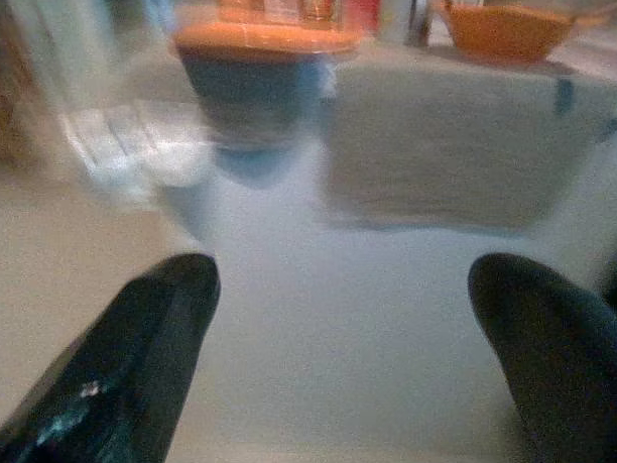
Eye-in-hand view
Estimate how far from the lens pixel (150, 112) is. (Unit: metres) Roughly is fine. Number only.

0.43

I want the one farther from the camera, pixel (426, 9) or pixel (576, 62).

pixel (426, 9)

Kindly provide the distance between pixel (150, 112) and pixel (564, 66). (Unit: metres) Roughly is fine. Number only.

0.45

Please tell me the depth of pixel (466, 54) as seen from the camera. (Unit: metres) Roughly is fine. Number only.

0.45

